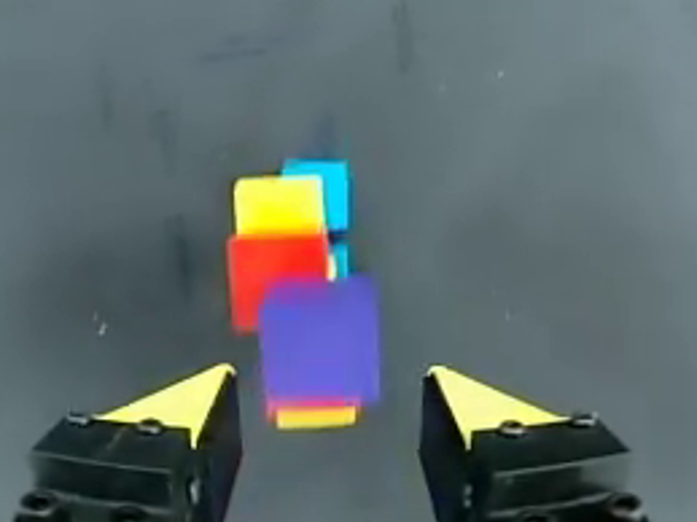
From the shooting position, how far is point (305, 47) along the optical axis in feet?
0.910

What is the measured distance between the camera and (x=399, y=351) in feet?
0.987

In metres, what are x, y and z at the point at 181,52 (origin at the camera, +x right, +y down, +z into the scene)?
(-0.089, -0.108, 0.275)

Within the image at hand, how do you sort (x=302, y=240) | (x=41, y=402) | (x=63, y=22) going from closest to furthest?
(x=302, y=240) → (x=63, y=22) → (x=41, y=402)

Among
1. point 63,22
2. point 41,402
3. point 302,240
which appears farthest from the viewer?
point 41,402

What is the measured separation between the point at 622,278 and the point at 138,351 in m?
0.274

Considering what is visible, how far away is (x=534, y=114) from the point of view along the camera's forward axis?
0.287 meters

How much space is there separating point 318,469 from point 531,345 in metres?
0.137

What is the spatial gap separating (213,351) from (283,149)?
114 millimetres

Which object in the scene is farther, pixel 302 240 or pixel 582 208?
pixel 582 208

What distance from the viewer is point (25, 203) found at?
28.2 centimetres

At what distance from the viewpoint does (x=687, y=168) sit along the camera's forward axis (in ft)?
0.964

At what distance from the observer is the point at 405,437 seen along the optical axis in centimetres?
30.8

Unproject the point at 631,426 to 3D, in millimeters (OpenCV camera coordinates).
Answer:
(174, 110, 314)

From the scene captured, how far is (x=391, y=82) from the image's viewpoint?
282 millimetres

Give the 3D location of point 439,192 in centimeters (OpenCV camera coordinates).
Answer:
(4.8, -3.5, 29.0)

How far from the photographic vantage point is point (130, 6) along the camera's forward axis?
27.0 centimetres

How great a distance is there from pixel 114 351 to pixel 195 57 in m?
0.167

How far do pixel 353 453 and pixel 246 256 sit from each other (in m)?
0.179

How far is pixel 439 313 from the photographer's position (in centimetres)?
29.9

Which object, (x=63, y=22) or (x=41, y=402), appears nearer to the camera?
(x=63, y=22)

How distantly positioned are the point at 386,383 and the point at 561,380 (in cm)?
10.1

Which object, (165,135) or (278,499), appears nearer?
(165,135)
